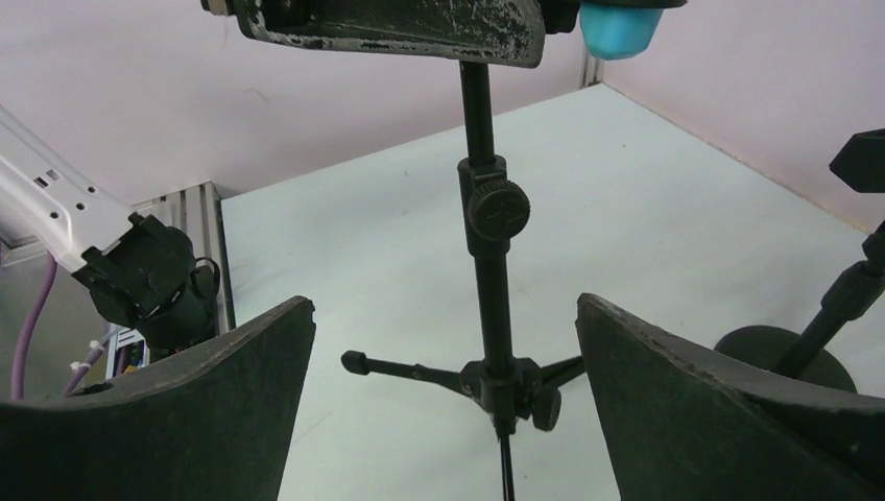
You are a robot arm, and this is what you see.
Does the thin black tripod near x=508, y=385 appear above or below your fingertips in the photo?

below

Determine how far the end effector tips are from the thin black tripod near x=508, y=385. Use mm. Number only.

95

